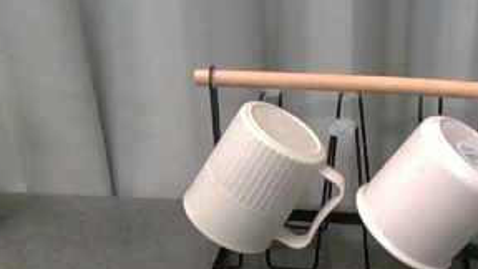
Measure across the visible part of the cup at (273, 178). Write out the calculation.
True size ~ 11.4 cm
Endpoints: (227, 248), (307, 128)
Size in pixels = sqrt((307 - 227)**2 + (248 - 128)**2) = 144 px
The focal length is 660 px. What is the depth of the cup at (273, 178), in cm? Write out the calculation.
Depth = focal length * true size / size in pixels = 660 * 11.4 / 144 = 52.2 cm
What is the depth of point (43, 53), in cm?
63.4
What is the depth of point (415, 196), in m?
0.48
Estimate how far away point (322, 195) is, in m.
0.55
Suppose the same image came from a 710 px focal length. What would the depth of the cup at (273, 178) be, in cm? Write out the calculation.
Depth = focal length * true size / size in pixels = 710 * 11.4 / 144 = 56.2 cm
